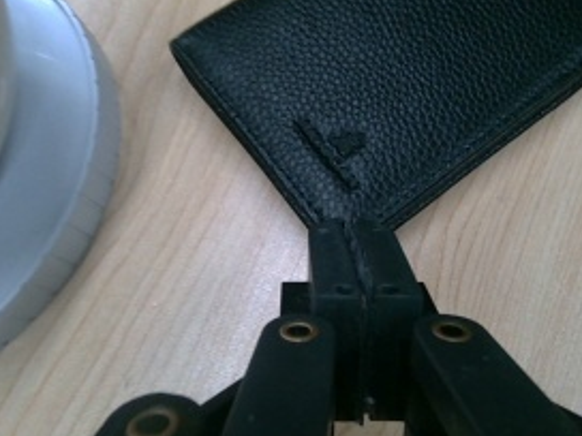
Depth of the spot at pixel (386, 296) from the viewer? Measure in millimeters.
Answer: 78 mm
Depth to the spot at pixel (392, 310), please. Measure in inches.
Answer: 3.1 in
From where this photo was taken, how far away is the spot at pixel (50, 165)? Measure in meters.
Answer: 0.147 m
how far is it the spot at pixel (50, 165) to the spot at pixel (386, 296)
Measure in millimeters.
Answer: 118 mm
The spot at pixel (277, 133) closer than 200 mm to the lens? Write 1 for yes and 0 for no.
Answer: 1
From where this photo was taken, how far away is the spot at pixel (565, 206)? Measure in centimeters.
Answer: 14.1 cm
